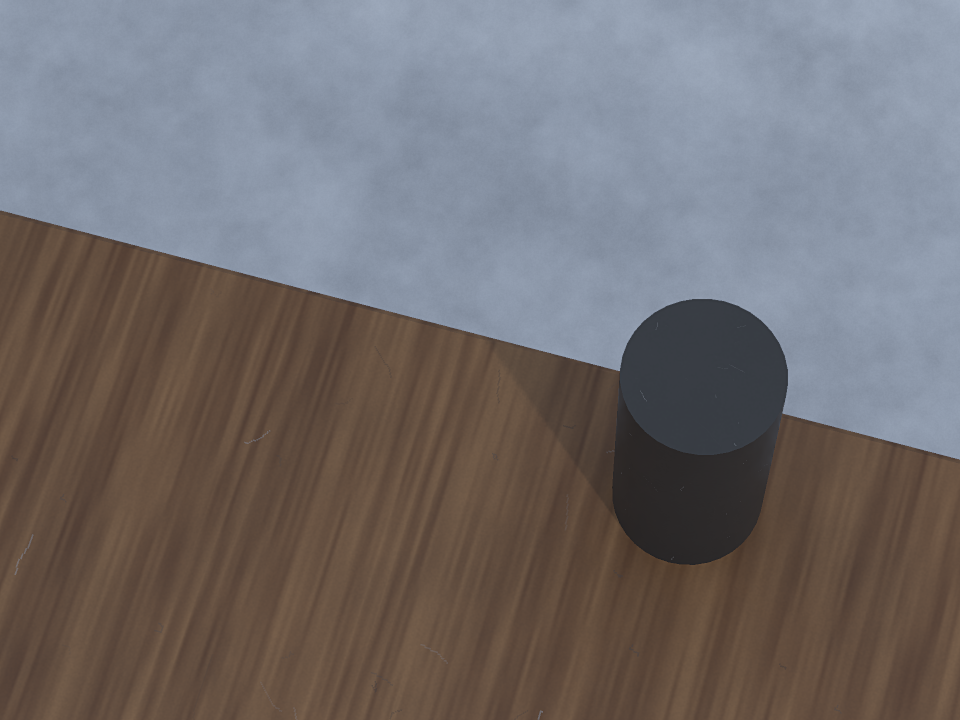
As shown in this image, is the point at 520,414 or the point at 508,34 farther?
the point at 508,34

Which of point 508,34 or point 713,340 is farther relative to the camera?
point 508,34

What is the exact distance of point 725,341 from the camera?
2.294ft

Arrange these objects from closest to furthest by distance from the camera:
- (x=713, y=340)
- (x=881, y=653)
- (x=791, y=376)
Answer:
(x=713, y=340), (x=881, y=653), (x=791, y=376)

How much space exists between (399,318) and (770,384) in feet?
0.466

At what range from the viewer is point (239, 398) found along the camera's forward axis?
2.597 ft

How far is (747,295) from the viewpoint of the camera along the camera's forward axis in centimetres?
171.4

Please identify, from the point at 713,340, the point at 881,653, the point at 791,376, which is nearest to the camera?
the point at 713,340

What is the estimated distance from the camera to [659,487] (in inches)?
28.31

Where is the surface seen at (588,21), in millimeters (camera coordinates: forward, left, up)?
(1786, -69, 214)

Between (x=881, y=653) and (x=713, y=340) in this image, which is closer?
(x=713, y=340)

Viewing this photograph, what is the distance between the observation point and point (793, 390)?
5.547 feet

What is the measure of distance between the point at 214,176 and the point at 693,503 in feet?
3.488

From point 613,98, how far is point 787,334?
0.625 feet

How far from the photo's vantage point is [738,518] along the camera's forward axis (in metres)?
0.745

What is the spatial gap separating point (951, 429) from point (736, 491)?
98.2 centimetres

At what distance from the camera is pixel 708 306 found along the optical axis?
0.703 metres

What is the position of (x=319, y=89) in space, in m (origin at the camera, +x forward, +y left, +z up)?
(1.773, 0.101, 0.170)

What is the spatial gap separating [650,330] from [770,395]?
0.111 feet

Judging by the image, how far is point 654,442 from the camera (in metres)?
0.692

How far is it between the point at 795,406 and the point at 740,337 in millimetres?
996

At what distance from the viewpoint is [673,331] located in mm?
700

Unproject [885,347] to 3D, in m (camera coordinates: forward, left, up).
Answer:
(1.700, -0.244, 0.008)
